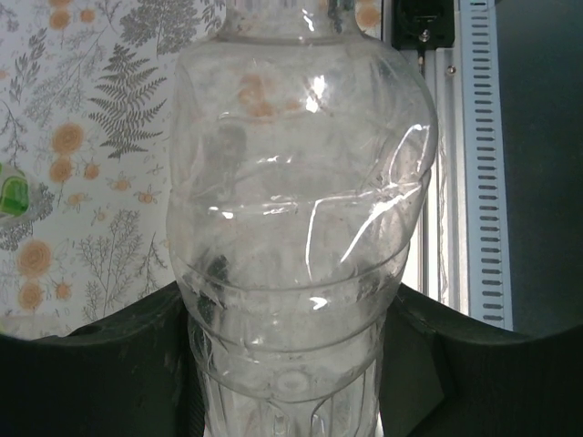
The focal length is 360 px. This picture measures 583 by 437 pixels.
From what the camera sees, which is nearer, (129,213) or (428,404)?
(428,404)

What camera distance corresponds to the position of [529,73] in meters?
0.399

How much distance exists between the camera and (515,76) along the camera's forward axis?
1.314ft

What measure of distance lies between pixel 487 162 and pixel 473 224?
0.071 metres

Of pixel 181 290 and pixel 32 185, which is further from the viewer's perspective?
pixel 32 185

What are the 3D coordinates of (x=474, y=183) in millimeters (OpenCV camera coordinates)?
(198, -38, 378)

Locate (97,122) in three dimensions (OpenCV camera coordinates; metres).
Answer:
(-0.232, -0.118, 0.432)

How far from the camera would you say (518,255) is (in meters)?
0.358

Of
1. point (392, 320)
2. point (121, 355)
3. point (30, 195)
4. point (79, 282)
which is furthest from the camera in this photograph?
point (30, 195)

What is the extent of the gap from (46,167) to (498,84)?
21.13 inches

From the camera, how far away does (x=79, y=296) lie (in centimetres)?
38.7

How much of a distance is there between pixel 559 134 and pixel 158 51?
1.564 feet

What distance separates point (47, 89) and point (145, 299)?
482 mm

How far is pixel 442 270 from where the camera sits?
14.23 inches

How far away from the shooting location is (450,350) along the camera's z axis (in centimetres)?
6.5

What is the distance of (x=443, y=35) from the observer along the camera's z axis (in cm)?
41.0

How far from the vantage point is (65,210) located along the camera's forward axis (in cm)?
41.1

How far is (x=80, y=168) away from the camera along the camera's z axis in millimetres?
420

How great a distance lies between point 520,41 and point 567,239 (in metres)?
0.233

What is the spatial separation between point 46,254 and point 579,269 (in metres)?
0.567

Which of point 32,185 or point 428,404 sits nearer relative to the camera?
point 428,404

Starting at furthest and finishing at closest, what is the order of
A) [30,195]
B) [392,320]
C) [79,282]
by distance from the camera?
[30,195] → [79,282] → [392,320]

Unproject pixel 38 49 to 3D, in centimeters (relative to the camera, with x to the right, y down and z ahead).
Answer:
(-32.7, -22.3, 46.4)
